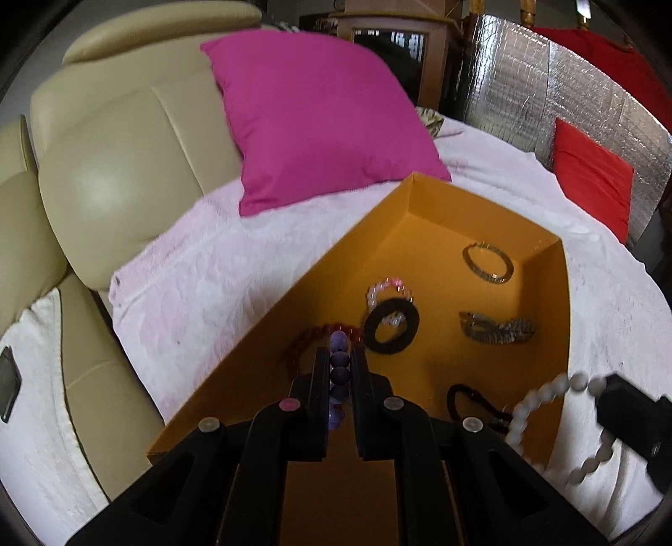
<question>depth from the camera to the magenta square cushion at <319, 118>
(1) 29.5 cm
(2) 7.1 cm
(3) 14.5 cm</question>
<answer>(1) 29.5 cm</answer>
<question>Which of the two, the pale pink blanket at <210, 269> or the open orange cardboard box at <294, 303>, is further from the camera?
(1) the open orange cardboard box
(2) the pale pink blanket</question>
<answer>(2) the pale pink blanket</answer>
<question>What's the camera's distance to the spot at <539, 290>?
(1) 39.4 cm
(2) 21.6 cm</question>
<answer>(2) 21.6 cm</answer>
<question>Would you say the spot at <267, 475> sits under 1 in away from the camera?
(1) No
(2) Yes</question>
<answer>(1) No</answer>
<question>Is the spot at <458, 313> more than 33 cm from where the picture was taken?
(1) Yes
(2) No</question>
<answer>(2) No</answer>
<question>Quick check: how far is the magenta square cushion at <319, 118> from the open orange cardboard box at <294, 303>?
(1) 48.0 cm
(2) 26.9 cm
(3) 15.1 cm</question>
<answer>(2) 26.9 cm</answer>
